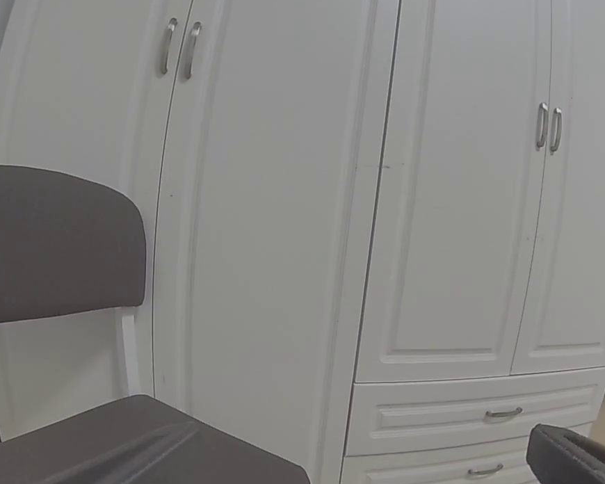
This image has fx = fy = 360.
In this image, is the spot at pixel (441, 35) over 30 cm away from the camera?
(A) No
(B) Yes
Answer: B
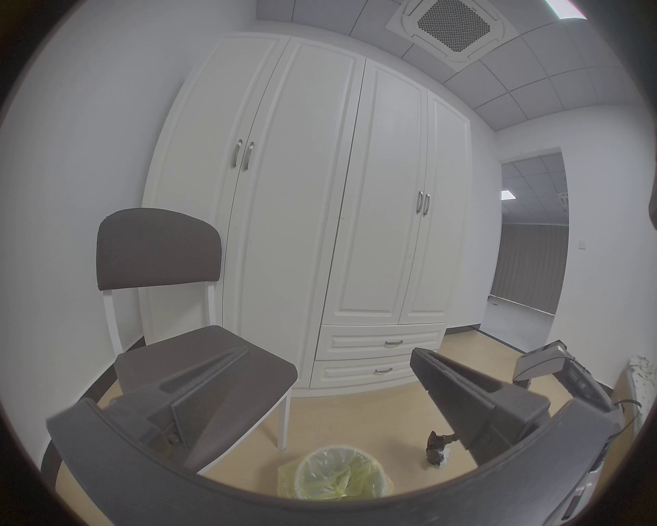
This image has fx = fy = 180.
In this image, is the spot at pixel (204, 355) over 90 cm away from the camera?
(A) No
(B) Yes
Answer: A
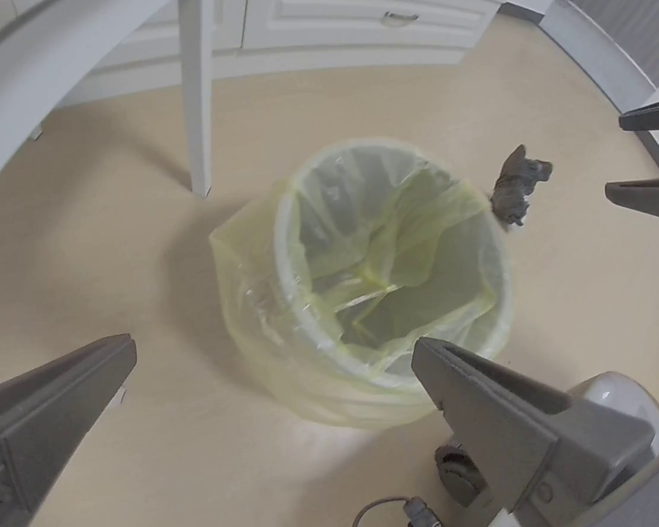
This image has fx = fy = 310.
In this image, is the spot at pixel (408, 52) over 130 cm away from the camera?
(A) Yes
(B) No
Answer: B
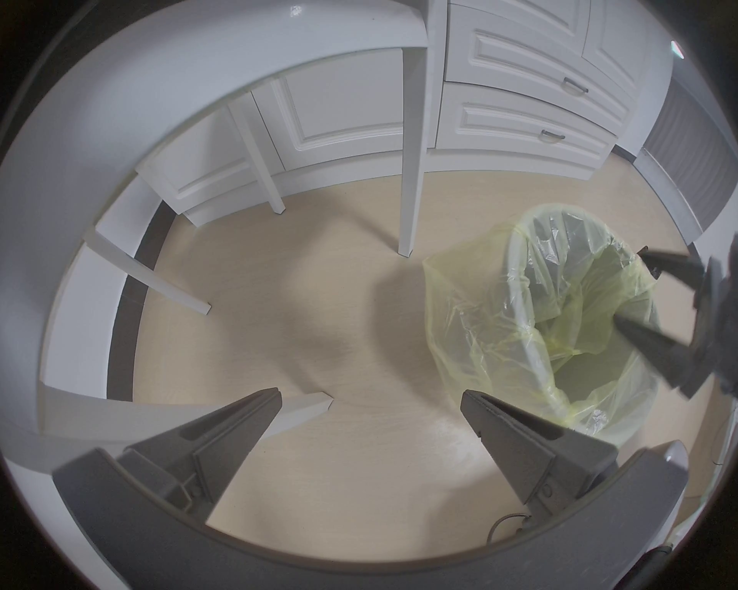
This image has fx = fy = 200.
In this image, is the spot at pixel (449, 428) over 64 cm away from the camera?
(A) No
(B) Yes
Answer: A
